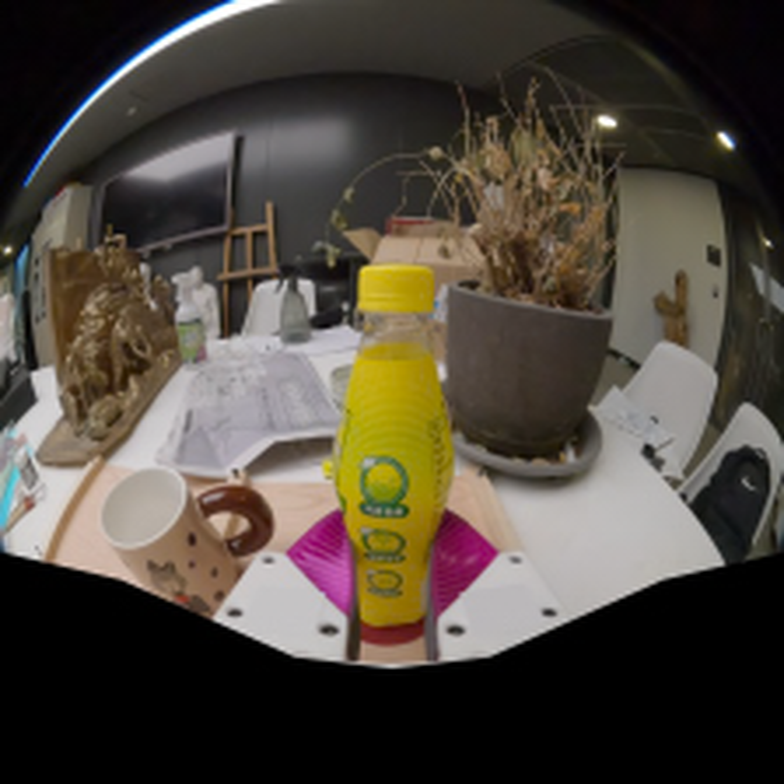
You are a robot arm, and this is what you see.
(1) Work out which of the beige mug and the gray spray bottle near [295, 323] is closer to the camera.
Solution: Closer: the beige mug
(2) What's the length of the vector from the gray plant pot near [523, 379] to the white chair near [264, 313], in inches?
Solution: Roughly 63 inches.
